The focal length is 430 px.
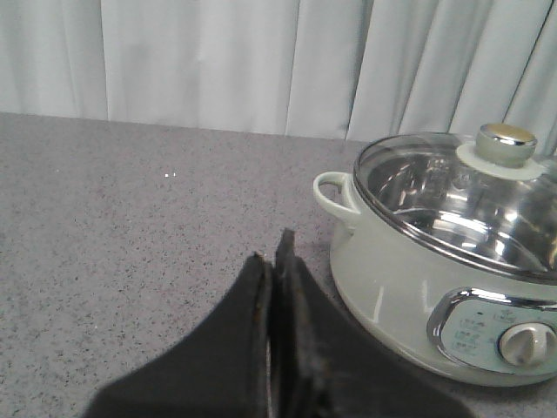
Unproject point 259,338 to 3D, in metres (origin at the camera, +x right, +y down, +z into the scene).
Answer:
(-0.004, 0.027, 0.079)

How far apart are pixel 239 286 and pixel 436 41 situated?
713mm

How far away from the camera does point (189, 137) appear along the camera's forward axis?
29.13 inches

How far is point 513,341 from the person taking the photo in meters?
0.302

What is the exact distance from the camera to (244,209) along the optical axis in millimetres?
564

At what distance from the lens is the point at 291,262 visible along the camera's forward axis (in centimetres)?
11.0

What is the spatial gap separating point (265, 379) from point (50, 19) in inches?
29.25

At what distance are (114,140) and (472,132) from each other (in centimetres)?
63.6

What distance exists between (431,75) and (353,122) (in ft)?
0.495

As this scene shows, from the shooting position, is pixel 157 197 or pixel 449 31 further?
pixel 449 31

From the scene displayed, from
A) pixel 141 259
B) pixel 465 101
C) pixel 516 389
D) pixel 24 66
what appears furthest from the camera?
pixel 465 101

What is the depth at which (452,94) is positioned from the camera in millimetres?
773

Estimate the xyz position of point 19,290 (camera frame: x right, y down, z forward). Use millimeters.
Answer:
(-248, 96, 410)

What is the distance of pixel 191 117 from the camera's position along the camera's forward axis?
765 millimetres

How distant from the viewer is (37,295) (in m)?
0.407

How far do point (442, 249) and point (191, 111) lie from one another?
1.838 ft

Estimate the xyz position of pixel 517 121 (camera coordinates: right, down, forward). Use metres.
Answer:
(0.440, -0.126, 0.795)

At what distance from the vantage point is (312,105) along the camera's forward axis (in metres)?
0.760

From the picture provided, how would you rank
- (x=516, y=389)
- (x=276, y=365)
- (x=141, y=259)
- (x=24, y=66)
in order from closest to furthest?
(x=276, y=365)
(x=516, y=389)
(x=141, y=259)
(x=24, y=66)

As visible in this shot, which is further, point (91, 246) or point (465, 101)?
point (465, 101)

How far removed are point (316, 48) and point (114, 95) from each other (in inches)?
13.77

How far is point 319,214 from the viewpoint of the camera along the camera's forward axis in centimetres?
57.0
